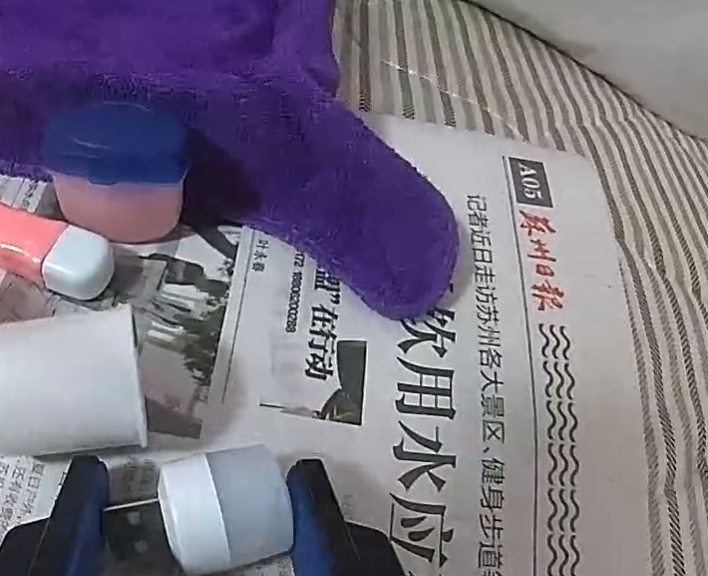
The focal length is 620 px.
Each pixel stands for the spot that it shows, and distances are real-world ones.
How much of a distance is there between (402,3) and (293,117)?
0.169 m

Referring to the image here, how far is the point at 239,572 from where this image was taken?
111 millimetres

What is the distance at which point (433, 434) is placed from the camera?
0.461ft

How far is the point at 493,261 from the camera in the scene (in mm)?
174

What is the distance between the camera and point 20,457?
0.377ft

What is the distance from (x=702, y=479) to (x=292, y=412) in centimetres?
12.3

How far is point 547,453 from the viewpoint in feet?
0.468

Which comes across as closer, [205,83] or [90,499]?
[90,499]

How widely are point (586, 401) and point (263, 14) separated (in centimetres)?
18.9

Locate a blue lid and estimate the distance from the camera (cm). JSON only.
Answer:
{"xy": [120, 174], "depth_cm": 13.4}

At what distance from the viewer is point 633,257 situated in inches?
7.90

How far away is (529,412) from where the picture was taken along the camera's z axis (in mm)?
148

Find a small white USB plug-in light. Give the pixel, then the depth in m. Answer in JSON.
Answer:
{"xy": [219, 507], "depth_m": 0.100}

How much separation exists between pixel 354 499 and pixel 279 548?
0.026 metres

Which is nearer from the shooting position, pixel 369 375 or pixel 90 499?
pixel 90 499

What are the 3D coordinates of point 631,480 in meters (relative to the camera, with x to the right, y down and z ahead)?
(0.075, 0.047, 0.144)

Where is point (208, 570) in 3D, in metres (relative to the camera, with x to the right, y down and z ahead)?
(-0.025, 0.052, 0.103)

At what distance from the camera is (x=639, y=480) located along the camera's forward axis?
0.145 meters

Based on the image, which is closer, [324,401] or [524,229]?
[324,401]
